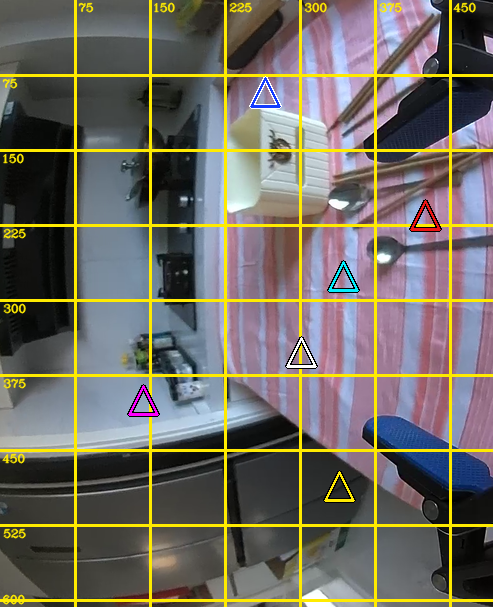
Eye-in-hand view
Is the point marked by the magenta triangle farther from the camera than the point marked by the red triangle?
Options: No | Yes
Yes

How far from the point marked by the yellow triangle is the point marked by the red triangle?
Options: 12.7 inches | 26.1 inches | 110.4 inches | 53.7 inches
53.7 inches

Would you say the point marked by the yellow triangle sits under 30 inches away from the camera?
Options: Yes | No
No

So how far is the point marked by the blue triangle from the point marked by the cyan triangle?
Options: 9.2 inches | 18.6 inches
18.6 inches

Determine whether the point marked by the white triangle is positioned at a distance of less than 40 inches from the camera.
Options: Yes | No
Yes

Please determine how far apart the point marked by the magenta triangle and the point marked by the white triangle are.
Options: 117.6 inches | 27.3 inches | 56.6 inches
27.3 inches

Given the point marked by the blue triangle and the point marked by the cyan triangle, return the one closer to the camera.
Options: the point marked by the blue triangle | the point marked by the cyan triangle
the point marked by the cyan triangle

